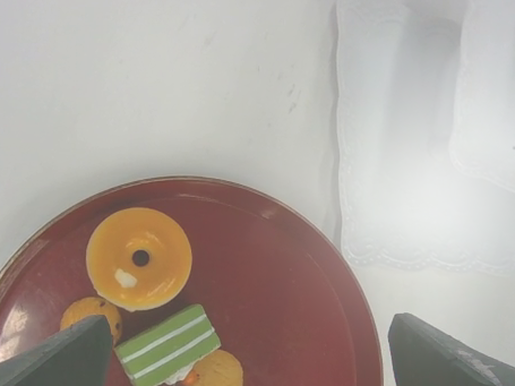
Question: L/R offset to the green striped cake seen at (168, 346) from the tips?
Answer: 0.057 m to the left.

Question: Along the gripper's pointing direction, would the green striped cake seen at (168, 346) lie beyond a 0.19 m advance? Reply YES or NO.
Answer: NO.

